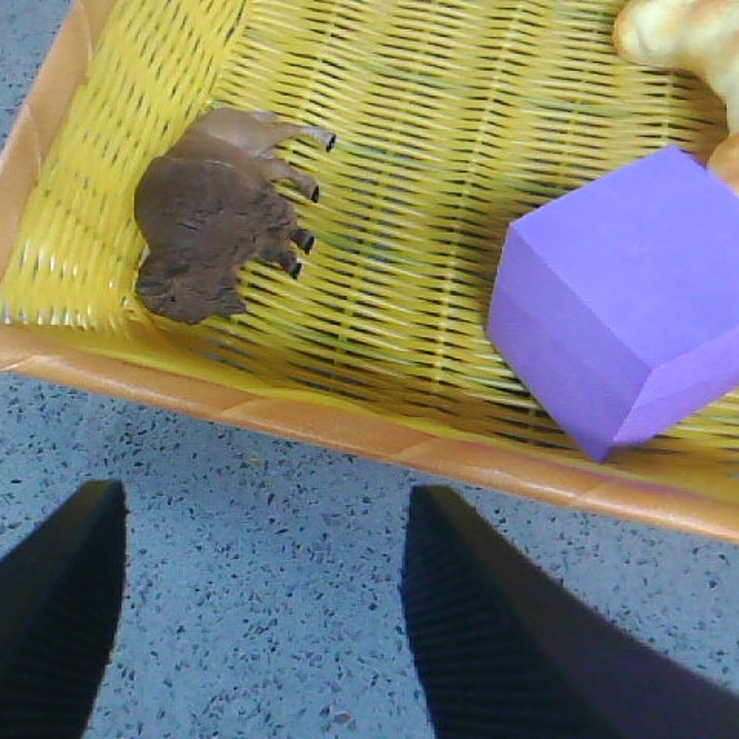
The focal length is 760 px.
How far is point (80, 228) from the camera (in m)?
0.240
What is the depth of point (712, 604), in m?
0.244
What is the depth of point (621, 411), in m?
0.213
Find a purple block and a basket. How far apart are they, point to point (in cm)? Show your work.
Purple block: pixel (627, 322), depth ≈ 20.2 cm
Basket: pixel (473, 111), depth ≈ 30.9 cm
Offset across the image ≈ 9.0 cm
Depth offset = 30.9 − 20.2 = 10.7 cm
Total distance = √(offset across the image² + depth offset²) = √(9.0² + 10.7²) = 14.0 cm
